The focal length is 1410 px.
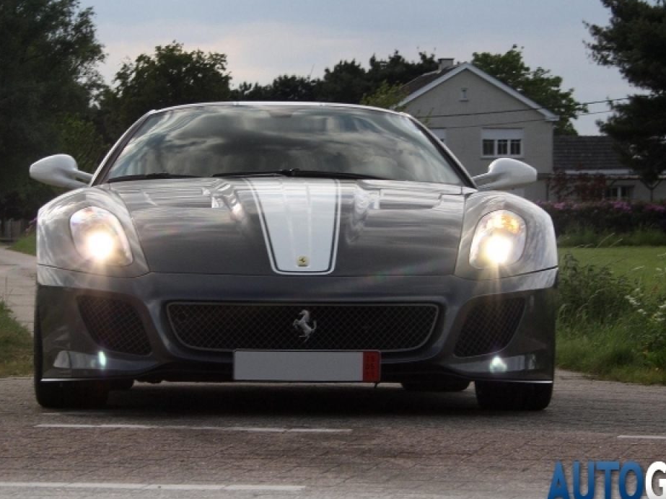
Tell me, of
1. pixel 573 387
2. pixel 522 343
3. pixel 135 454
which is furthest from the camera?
pixel 573 387

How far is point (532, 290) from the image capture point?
5893 millimetres

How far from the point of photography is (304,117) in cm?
736

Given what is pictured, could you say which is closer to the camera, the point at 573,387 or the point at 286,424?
the point at 286,424

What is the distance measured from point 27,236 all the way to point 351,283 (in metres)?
45.9

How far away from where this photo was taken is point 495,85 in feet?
239

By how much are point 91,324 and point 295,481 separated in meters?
1.67

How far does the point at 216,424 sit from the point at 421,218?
4.09 ft

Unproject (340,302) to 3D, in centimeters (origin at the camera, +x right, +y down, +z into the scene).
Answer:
(3, 21, 559)

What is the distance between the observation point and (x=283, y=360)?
5.56m

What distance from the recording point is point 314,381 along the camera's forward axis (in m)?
5.57

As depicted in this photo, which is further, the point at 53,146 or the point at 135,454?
the point at 53,146

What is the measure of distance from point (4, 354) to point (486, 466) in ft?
21.4

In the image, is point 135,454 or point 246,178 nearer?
point 135,454

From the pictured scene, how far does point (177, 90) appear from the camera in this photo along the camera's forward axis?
7412 centimetres

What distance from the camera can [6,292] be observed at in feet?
61.6

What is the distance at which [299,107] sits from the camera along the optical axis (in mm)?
7525

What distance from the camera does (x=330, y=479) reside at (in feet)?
14.6

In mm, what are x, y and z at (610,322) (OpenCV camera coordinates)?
(2323, 614, 11858)

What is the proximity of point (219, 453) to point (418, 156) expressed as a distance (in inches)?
105

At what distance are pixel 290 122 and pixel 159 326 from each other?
1.98 metres

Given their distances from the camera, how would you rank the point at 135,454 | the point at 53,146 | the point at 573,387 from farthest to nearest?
the point at 53,146 > the point at 573,387 > the point at 135,454

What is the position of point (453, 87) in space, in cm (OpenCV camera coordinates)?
(617, -830, 7248)
